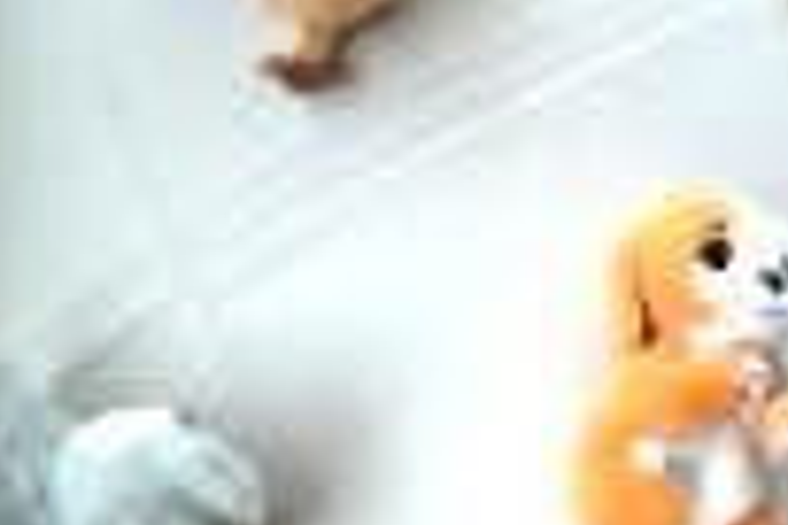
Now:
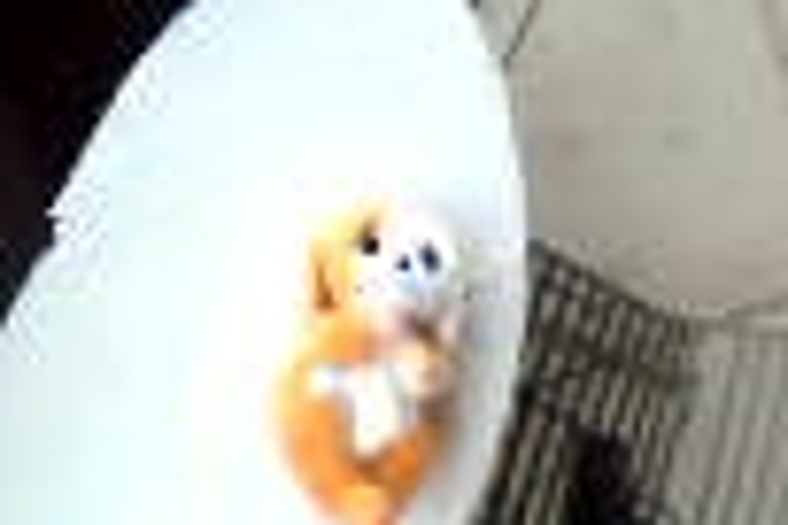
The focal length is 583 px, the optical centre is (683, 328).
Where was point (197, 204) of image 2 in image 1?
[407, 147]
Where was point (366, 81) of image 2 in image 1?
out of view
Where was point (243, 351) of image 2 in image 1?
[484, 370]
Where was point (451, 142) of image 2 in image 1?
[761, 86]
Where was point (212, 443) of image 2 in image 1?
[434, 508]
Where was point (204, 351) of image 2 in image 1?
[422, 369]
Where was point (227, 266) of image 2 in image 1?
[458, 241]
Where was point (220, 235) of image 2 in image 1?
[445, 194]
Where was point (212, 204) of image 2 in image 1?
[432, 148]
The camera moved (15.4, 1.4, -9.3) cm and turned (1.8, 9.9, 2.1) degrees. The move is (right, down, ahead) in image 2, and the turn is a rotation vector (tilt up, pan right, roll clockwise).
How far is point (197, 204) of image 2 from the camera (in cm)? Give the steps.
Same point in image 1: (407, 147)
Lens distortion: too large to triangulate
Depth ≈ 30.1 cm
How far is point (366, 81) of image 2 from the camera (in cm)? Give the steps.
Same point in image 1: out of view, so can't triangulate
Depth ≈ 36.7 cm
